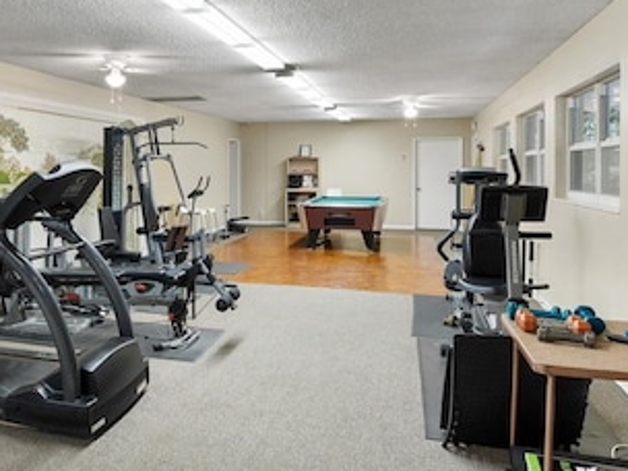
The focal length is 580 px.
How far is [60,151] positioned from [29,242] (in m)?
1.10

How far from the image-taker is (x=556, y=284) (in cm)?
548

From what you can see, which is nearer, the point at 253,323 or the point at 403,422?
the point at 403,422

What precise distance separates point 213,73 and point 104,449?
420 cm

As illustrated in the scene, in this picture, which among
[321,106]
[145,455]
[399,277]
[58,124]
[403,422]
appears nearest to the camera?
[145,455]

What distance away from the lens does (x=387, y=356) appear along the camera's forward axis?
4.17 m

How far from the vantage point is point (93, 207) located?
651 cm

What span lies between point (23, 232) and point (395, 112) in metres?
6.91

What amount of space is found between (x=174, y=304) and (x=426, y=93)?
16.9 feet

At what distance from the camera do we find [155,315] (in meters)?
5.03

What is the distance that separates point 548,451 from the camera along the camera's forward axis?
2077 millimetres

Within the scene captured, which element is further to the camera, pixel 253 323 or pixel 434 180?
pixel 434 180

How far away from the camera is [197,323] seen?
4773mm

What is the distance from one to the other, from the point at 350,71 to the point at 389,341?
2.92 metres

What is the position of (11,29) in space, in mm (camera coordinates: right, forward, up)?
(-2179, 3721, 1487)

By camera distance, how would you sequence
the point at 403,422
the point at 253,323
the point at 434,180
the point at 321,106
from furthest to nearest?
the point at 434,180
the point at 321,106
the point at 253,323
the point at 403,422

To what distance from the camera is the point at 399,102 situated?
8762mm

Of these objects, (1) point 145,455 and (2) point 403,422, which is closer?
(1) point 145,455

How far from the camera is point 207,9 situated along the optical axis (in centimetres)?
352

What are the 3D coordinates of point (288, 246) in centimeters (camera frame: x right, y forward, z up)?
(-49, 952, -16)

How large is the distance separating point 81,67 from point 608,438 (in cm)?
485

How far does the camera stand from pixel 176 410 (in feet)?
9.96

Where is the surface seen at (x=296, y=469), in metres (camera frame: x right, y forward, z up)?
(-0.10, 2.56, -0.97)
